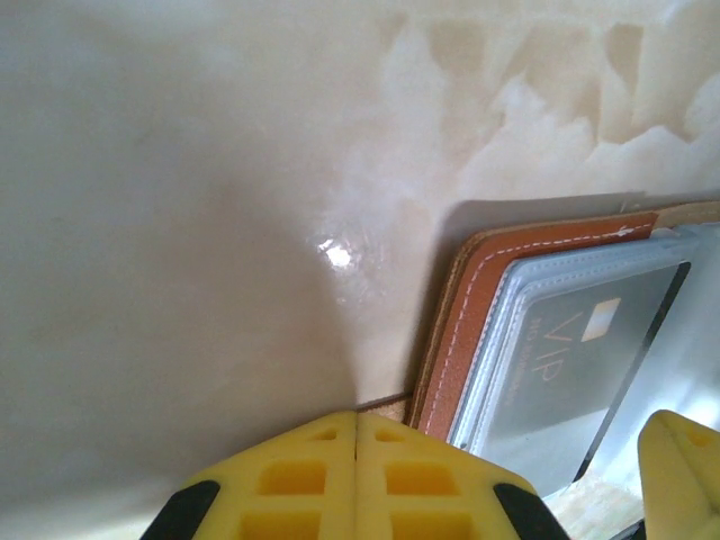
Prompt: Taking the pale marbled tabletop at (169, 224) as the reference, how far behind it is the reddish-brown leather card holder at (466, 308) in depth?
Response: 1.1 inches

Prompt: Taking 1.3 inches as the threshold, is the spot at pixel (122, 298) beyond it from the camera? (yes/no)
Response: yes

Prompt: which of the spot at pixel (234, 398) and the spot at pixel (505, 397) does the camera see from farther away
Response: the spot at pixel (505, 397)

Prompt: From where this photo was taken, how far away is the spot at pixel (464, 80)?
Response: 2.6 inches

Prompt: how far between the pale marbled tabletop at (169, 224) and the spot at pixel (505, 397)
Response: 3.3 inches

